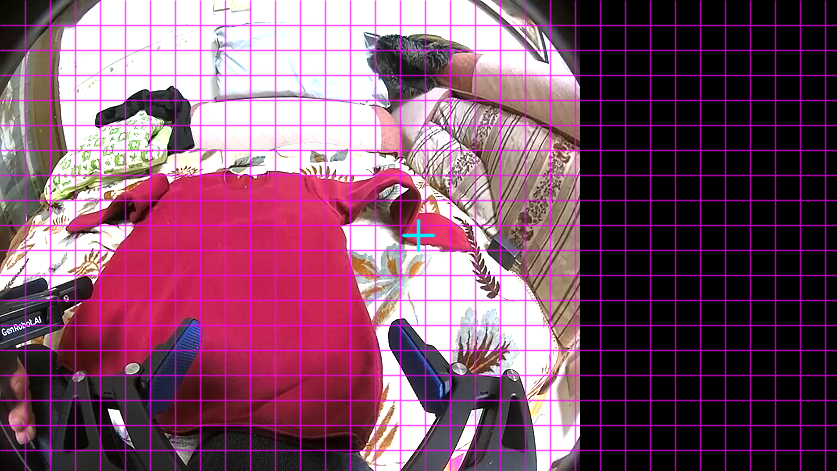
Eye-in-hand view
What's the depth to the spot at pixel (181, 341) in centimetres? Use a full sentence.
Relative to the camera, the spot at pixel (181, 341) sits at a depth of 8.7 cm.
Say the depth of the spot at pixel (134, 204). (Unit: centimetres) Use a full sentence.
Looking through the camera, the spot at pixel (134, 204) is about 30.8 cm away.
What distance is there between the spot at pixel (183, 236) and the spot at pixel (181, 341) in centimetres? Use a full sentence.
The real-world distance between the spot at pixel (183, 236) and the spot at pixel (181, 341) is approximately 25.9 cm.
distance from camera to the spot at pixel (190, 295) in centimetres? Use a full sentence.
From the viewpoint of this photo, the spot at pixel (190, 295) is 22.3 cm away.
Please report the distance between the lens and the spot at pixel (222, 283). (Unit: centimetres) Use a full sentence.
The spot at pixel (222, 283) lies at roughly 24.2 cm from the camera.
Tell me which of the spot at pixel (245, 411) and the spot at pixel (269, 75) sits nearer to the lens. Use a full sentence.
When the spot at pixel (245, 411) and the spot at pixel (269, 75) are compared by distance to the camera, the closer is the spot at pixel (245, 411).
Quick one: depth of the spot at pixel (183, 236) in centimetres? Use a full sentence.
From the lens, the spot at pixel (183, 236) is about 30.9 cm away.
